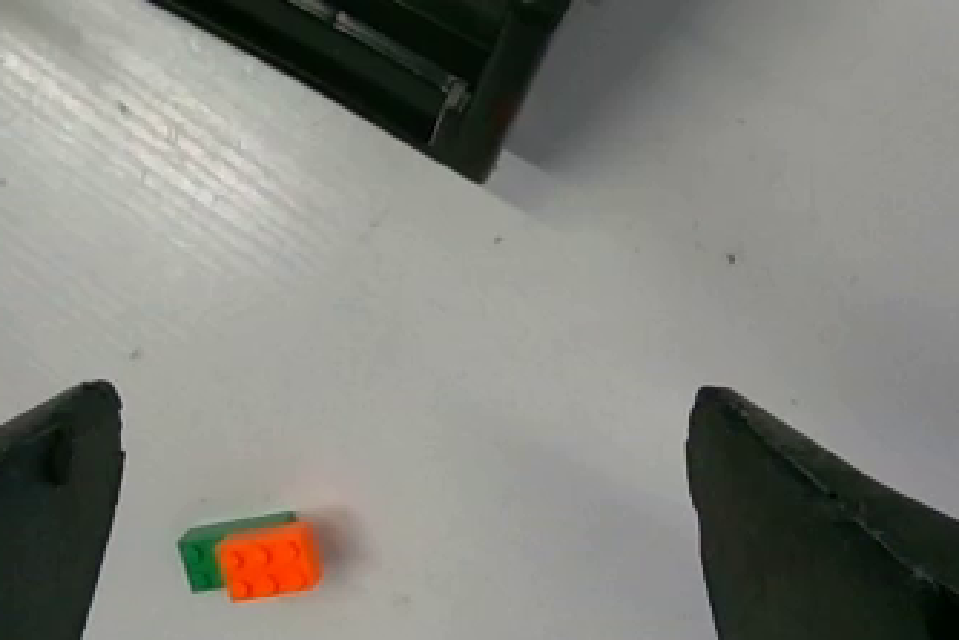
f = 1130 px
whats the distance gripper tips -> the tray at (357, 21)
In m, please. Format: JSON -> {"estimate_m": 0.121}
